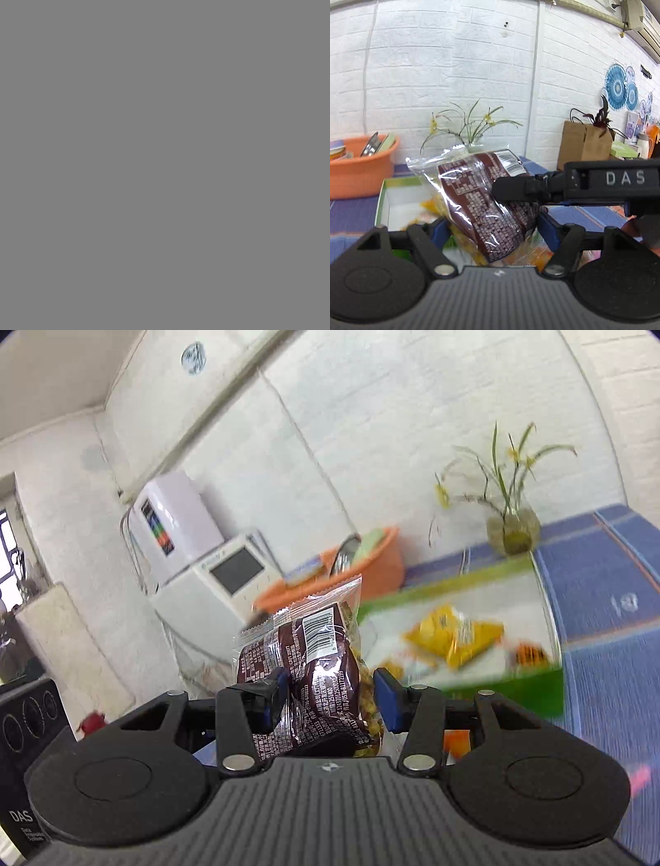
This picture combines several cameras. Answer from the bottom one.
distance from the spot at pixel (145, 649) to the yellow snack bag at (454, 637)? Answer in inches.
42.3 in
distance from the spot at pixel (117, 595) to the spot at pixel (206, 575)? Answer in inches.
20.1 in
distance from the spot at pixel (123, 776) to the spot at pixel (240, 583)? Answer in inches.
31.6 in
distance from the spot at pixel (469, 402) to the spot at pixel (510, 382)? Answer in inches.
4.0 in
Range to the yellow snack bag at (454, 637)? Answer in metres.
0.333 m
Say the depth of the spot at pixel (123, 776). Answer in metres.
0.043 m
